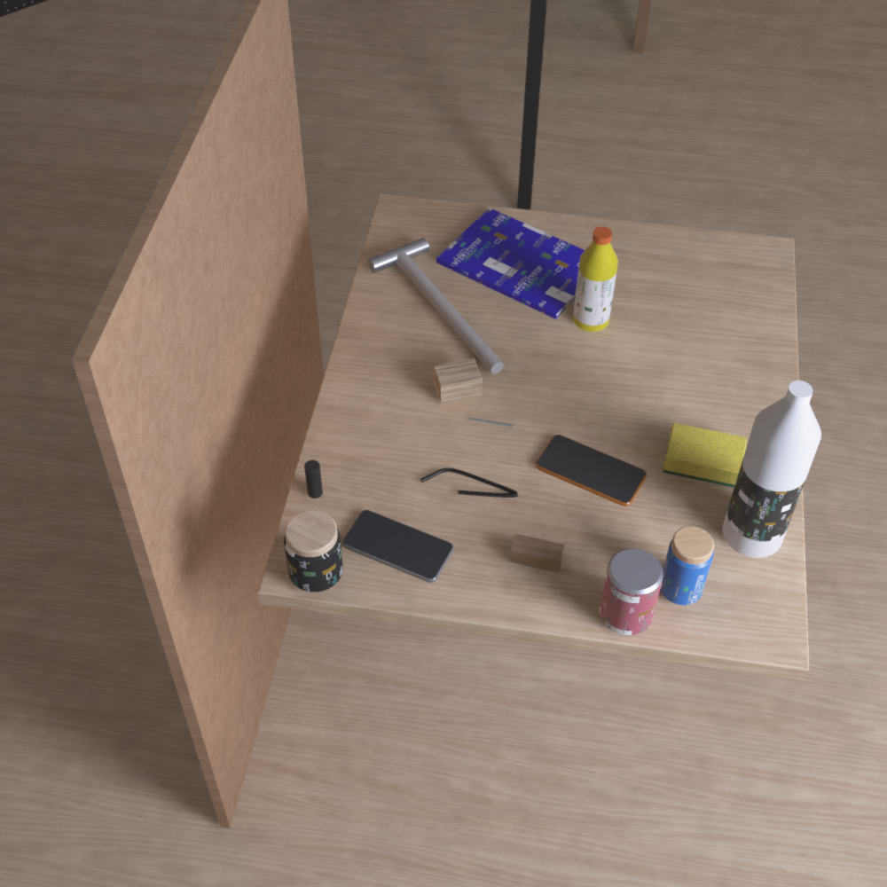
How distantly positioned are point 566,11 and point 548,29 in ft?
0.432

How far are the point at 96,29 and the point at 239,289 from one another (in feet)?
8.658

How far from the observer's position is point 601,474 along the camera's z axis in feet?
6.168

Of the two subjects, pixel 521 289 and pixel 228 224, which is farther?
pixel 521 289

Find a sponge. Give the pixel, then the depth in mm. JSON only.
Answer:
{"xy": [704, 454], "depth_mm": 1868}

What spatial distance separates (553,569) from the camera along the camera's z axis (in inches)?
69.71

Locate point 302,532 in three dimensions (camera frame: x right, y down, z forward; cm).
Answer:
(-19.2, 12.2, 169.2)

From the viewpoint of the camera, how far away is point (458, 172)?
146.42 inches

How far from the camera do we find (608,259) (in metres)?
1.982

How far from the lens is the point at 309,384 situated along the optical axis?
2.606 meters

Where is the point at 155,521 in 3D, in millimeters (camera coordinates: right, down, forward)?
(-398, 107, 1716)

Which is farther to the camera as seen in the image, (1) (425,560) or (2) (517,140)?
(2) (517,140)

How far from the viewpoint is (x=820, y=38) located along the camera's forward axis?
165.49 inches

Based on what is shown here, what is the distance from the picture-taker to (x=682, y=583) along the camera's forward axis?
5.555ft

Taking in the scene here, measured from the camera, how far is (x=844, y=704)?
258.2 cm

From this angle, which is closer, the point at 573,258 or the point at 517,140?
the point at 573,258

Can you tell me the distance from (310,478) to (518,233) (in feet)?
2.231

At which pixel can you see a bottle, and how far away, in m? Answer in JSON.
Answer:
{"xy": [773, 474], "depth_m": 1.651}

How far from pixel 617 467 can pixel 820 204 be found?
2.072 m
